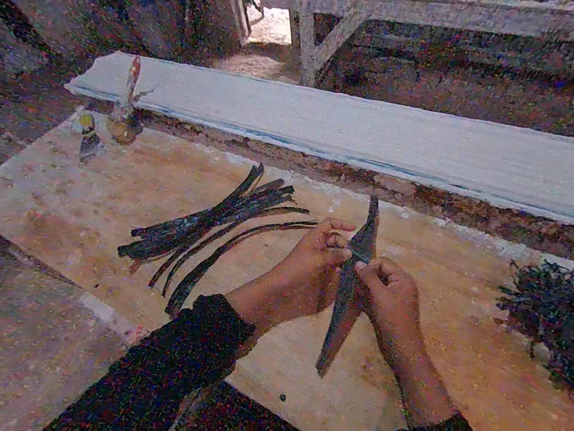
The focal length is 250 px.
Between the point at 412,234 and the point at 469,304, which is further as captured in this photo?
the point at 412,234

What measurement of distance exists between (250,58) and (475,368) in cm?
255.8

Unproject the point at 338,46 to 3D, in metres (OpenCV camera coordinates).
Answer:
(0.242, -0.793, 1.172)

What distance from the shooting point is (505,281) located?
370 millimetres

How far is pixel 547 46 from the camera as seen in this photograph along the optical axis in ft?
2.80

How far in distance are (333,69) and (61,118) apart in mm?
1137

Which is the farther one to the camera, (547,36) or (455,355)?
(547,36)

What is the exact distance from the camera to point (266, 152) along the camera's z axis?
53.9 cm

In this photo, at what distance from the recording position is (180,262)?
42.9 cm

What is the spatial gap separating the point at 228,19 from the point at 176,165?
2.08 meters

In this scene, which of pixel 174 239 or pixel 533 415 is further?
pixel 174 239

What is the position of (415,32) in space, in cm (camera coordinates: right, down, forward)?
(53.3, -75.9, 103.7)

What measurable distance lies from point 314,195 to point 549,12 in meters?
1.08

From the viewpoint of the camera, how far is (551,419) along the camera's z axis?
0.29 m

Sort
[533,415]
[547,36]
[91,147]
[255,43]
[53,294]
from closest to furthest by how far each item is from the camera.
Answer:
[533,415], [53,294], [91,147], [547,36], [255,43]

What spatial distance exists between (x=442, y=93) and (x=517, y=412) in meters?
1.20

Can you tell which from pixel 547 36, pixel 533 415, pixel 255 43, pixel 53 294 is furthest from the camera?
pixel 255 43

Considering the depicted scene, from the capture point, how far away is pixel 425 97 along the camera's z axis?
1.17m

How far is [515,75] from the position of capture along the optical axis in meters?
0.94

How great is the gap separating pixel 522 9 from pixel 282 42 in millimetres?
1934

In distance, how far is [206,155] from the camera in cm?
57.4

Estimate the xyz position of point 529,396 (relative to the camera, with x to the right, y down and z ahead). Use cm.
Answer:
(29.9, 22.3, 30.8)

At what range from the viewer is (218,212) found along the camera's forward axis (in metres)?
0.47
